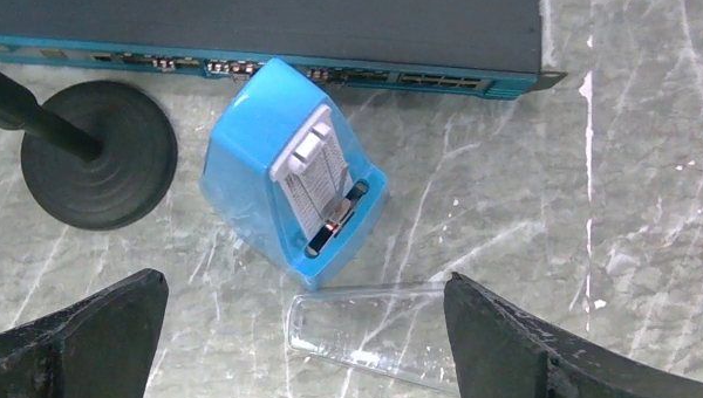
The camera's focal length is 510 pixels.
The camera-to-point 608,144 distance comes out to sixteen inches.
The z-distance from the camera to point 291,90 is seven inches.
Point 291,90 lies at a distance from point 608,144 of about twelve inches.
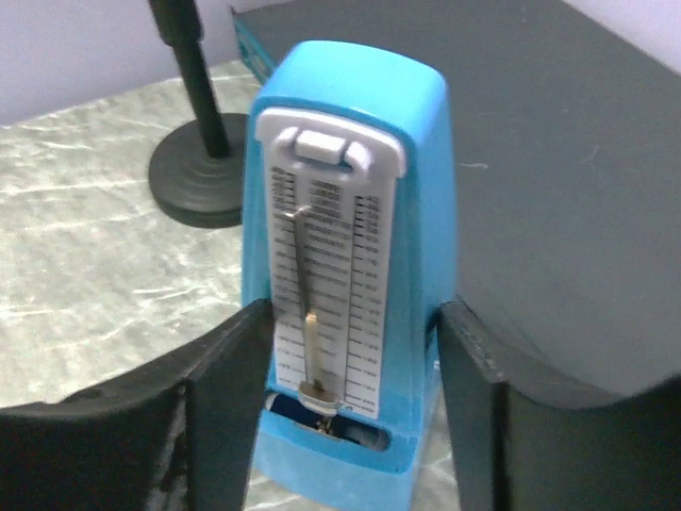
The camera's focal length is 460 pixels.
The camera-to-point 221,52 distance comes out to eighteen inches.
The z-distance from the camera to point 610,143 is twelve inches.
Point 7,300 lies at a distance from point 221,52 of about eleven inches.
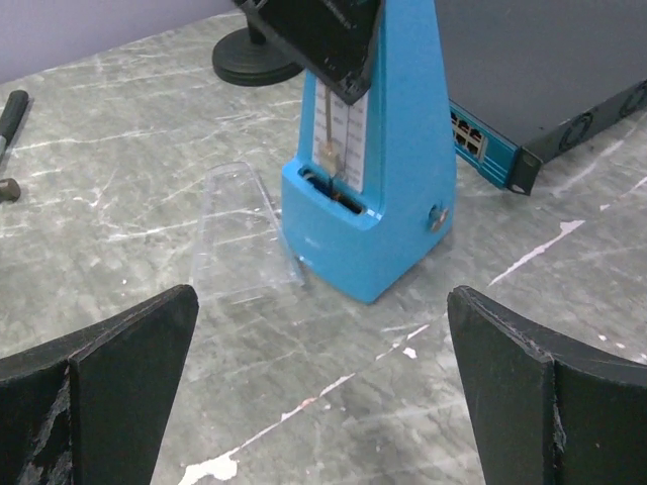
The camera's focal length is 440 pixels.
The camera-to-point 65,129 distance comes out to eighteen inches.
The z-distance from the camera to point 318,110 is nine inches.
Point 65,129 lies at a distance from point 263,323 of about twelve inches.
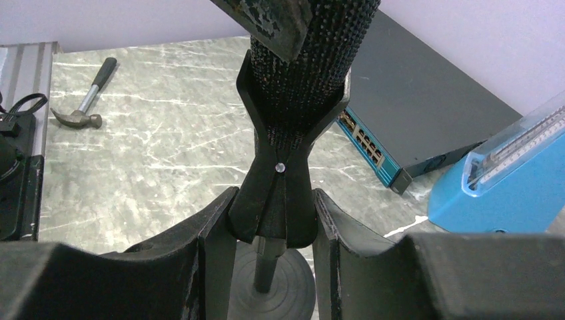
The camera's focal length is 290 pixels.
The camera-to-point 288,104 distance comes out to four inches.
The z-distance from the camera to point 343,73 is three inches.
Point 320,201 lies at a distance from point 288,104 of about two inches.
